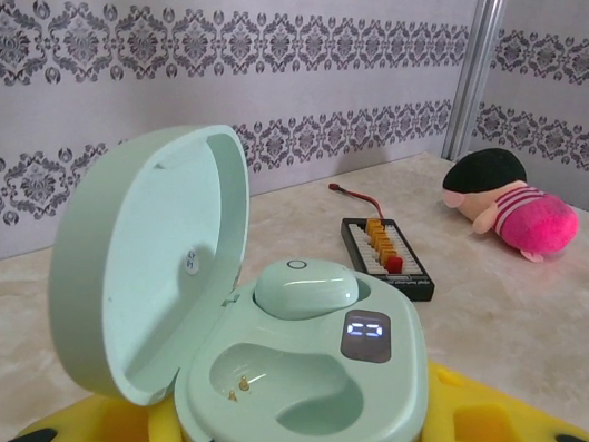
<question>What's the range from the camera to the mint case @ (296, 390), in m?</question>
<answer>0.068 metres</answer>
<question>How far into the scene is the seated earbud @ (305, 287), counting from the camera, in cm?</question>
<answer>8.5 centimetres</answer>
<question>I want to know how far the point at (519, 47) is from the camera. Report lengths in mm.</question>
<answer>782 millimetres</answer>
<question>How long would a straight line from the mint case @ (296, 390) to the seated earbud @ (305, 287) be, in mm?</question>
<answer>21 millimetres</answer>
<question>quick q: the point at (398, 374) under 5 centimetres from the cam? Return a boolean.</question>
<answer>False</answer>
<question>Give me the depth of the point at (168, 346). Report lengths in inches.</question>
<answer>3.0 inches</answer>
